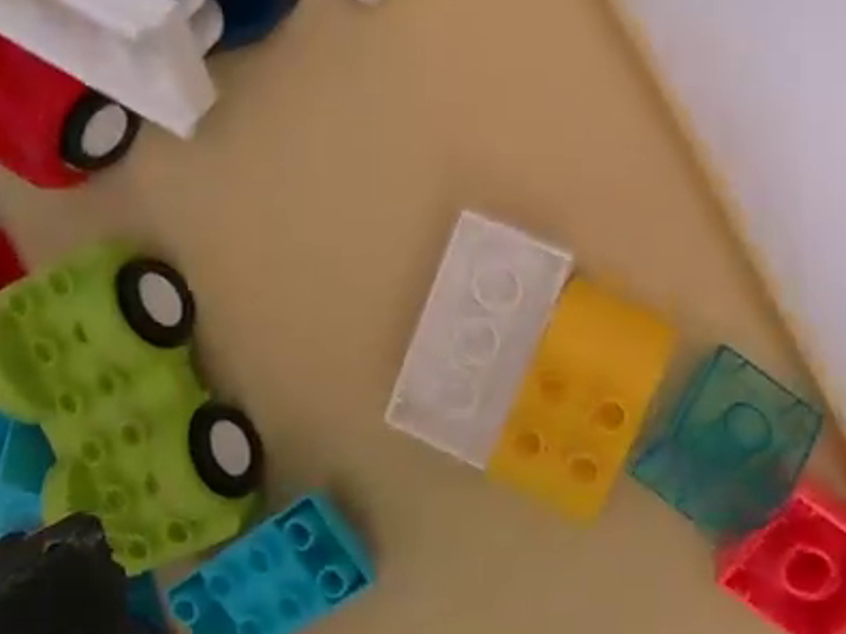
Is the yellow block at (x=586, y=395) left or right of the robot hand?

right

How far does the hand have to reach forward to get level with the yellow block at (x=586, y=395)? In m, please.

around 0.104 m

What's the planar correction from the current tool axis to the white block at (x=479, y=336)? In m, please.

left 0.010 m / down 0.044 m

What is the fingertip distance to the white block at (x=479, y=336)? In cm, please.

around 13.2 cm

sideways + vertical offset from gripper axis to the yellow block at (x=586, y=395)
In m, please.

right 0.018 m / down 0.050 m

